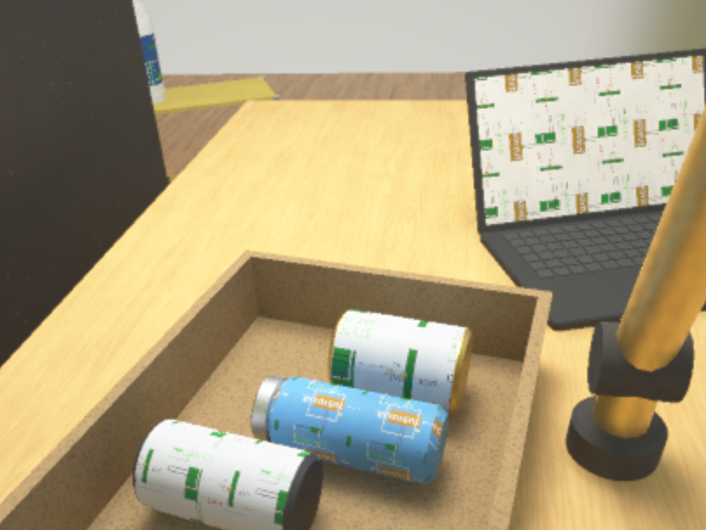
Query: Camera distance of the jar located at (352, 427)? Reply in plain English.
Result: Roughly 18.5 inches.
Query: Camera distance of the laptop located at (600, 182)? Reply in plain English.
Result: Roughly 34.0 inches.
Query: Camera distance of the can located at (401, 357)? Reply in plain English.
Result: Roughly 20.7 inches.
Query: Camera distance of pixel (449, 352)? Reply in plain English.
Result: Roughly 20.4 inches.
Query: Camera distance of pixel (273, 324)? Reply in plain English.
Result: Roughly 26.9 inches.
Query: Camera distance of pixel (394, 415)? Reply in plain English.
Result: Roughly 18.5 inches.
Query: Tell me how far into the scene pixel (588, 216) sits, measured from the camera. Reply in plain English.
Result: 34.0 inches, roughly.
